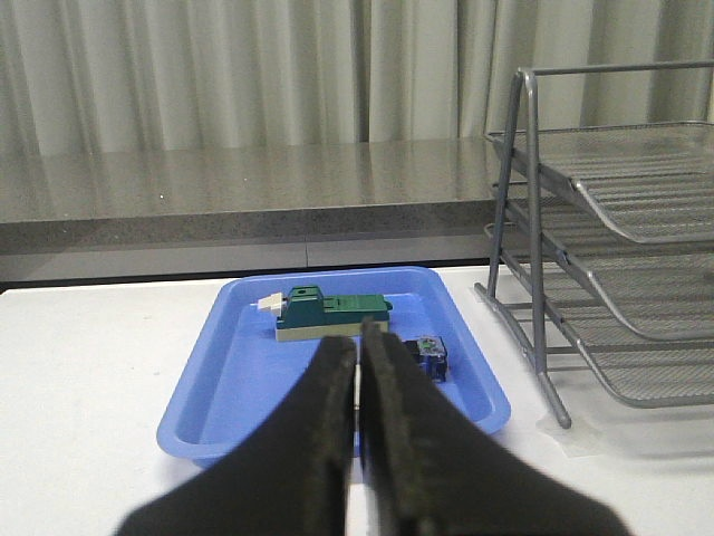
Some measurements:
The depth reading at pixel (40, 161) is 1.2 metres.
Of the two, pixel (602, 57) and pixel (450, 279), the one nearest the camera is pixel (450, 279).
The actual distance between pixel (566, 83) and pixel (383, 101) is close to 0.4 metres.
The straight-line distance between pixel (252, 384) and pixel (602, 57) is 1.2 metres.
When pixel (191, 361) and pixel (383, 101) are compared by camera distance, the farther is pixel (383, 101).
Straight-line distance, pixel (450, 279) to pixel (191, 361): 0.4 metres.
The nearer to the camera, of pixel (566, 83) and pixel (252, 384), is pixel (252, 384).
